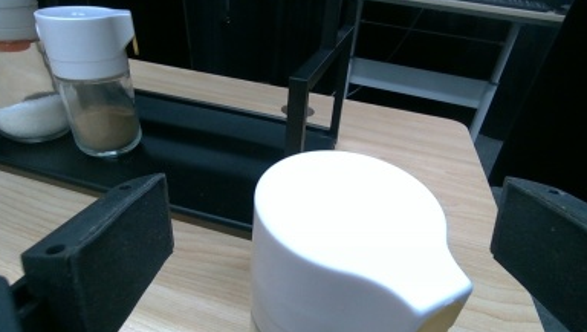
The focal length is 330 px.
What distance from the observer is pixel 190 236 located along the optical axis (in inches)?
10.30

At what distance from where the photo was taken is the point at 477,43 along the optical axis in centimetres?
166.2

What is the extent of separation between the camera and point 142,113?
41.2 centimetres

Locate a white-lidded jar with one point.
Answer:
[352, 247]

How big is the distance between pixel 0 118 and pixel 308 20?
6.139 ft

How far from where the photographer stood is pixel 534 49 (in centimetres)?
155.8

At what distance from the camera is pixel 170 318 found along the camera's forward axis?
0.667 ft

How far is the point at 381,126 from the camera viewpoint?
1.548ft

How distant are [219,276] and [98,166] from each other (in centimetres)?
17.3

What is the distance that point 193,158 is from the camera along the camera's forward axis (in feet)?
1.108

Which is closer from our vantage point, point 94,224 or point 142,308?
point 94,224

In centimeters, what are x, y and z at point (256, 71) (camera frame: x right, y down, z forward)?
(-24.5, -62.3, 218.2)

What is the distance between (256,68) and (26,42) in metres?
1.949

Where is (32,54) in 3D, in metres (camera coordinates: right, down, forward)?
(-0.237, -0.102, 0.304)

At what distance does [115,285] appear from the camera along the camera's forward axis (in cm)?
6.8

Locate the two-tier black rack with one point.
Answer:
(314,94)

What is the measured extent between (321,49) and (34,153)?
0.291 metres

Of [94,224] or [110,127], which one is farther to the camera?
[110,127]

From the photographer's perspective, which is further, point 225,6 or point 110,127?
point 225,6
